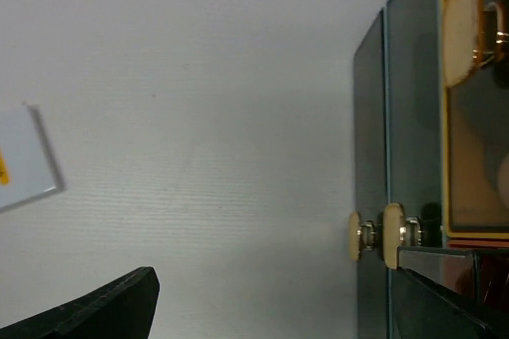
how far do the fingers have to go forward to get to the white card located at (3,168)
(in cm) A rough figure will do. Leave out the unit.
16
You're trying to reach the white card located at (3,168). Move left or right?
left
